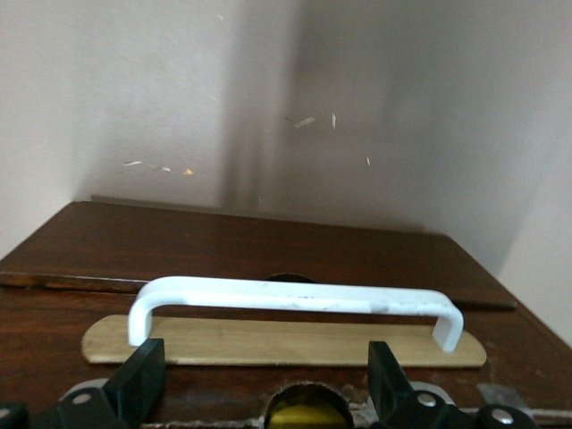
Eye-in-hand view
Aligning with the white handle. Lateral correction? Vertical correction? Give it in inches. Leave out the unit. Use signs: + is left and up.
(+1.7, +1.2)
